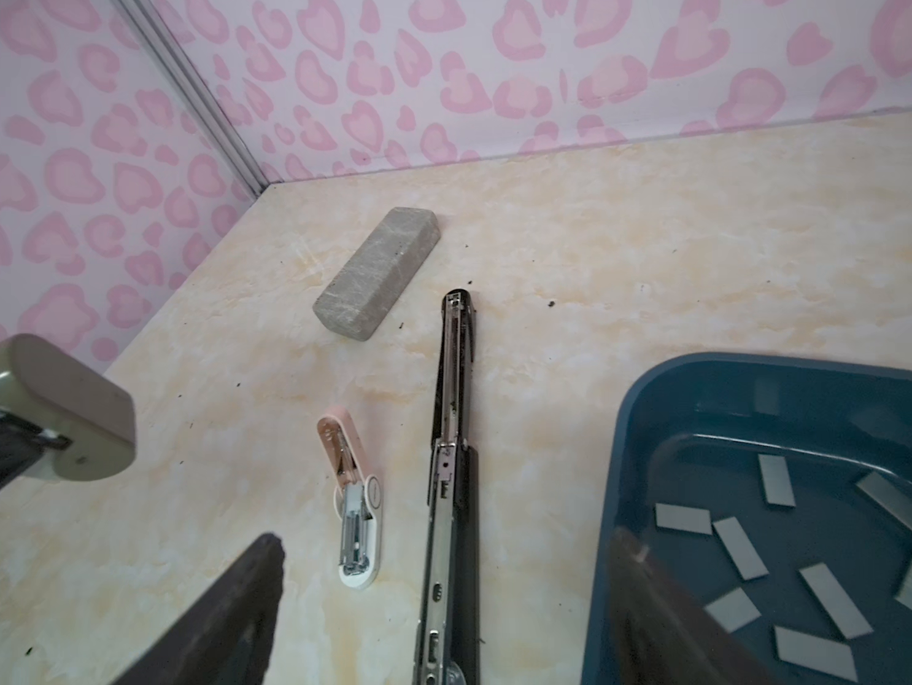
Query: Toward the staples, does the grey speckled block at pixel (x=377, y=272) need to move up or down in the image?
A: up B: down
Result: B: down
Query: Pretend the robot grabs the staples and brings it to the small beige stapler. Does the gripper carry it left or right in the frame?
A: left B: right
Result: A: left
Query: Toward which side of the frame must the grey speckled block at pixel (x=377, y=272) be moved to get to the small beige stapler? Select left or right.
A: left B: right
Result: A: left
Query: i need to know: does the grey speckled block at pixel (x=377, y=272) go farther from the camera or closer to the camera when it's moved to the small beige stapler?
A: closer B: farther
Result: A: closer
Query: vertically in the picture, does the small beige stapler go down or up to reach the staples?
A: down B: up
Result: A: down
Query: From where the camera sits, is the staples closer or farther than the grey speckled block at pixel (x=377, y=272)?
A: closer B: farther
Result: A: closer
